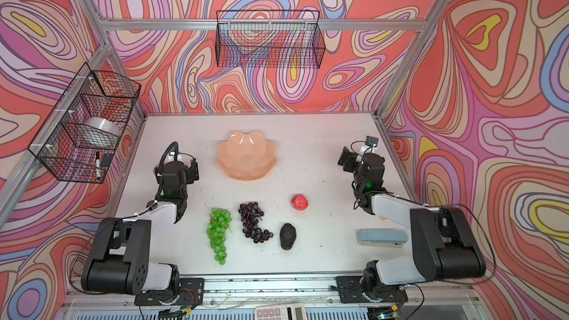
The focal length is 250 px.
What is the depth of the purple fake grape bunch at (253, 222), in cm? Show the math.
Actual size: about 13.8 cm
Endpoints: (245, 203), (261, 242)
Size in pixels = sqrt((261 - 245)^2 + (242 - 203)^2) = 42 px
Depth = focal length * actual size / size in pixels = 250 * 13.8 / 42 = 82.1 cm
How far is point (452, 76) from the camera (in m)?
0.828
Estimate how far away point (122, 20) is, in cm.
91.2
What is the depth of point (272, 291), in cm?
76.3
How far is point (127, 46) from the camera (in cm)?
99.3
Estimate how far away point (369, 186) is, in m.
0.730
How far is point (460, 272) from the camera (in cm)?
44.1
